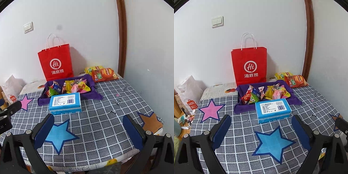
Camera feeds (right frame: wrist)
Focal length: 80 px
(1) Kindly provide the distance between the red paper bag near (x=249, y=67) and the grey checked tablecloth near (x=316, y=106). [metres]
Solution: about 0.499 m
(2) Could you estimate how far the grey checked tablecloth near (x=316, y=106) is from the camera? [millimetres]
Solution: about 413 mm
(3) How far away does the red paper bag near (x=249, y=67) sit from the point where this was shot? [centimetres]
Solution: about 52.5 cm
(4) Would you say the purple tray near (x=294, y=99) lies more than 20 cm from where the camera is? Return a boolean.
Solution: true
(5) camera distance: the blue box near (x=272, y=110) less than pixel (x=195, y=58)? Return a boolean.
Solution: true
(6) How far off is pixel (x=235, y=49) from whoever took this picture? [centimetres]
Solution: about 53.7 cm
